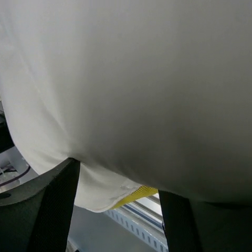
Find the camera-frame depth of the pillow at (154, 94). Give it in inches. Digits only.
3.2

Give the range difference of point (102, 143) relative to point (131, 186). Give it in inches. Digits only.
-1.0

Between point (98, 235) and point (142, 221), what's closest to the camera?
point (142, 221)

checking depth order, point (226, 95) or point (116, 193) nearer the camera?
point (226, 95)

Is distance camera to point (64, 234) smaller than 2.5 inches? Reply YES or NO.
NO

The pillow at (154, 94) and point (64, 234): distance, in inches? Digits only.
3.2

